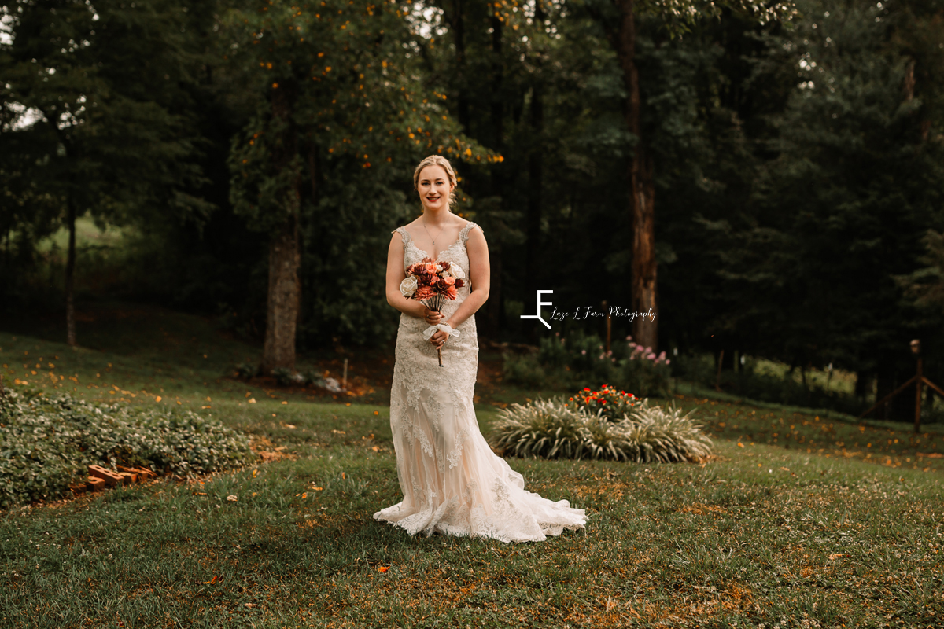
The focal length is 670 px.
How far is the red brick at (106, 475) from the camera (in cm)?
595.7
